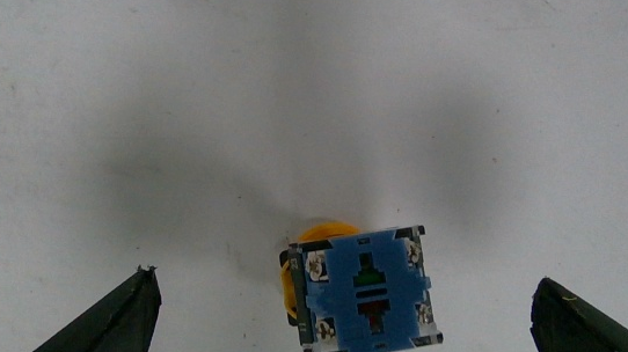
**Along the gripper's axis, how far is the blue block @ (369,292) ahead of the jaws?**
0.9 cm along the approach axis.

